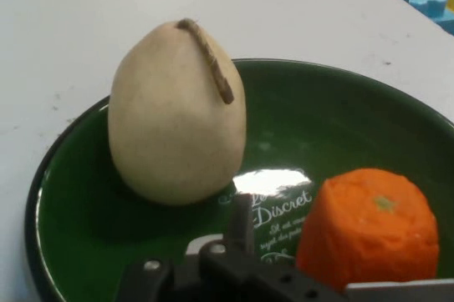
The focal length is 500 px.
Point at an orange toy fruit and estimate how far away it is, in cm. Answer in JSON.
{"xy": [370, 230], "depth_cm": 19.1}
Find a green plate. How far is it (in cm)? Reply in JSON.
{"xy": [322, 122], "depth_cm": 32.0}
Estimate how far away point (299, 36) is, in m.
0.434
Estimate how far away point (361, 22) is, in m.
0.466
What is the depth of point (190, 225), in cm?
25.3
